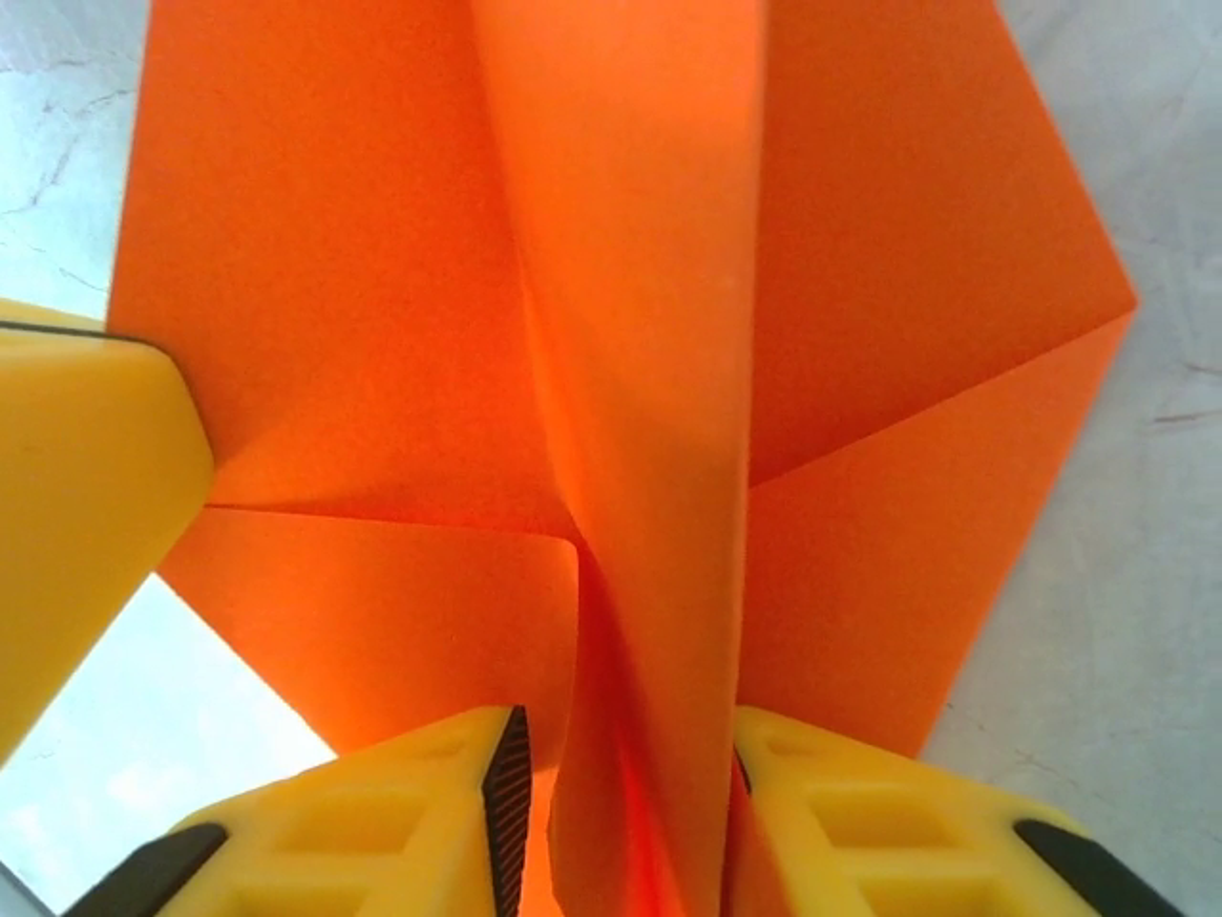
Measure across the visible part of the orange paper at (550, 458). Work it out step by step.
Real span ≈ 8.3 cm
Endpoints: (218, 458), (1060, 458)
Span in the image = 1060 − 218 = 842 px
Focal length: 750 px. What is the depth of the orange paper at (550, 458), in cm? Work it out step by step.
Distance = focal length × real span ÷ span in the image = 750 × 8.3 ÷ 842 = 7.4 cm
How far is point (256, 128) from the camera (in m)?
0.070
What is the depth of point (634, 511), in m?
0.071
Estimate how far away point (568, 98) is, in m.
0.064
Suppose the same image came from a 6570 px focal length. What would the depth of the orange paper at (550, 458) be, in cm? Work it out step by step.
Distance = focal length × real span ÷ span in the image = 6570 × 8.3 ÷ 842 = 64.8 cm
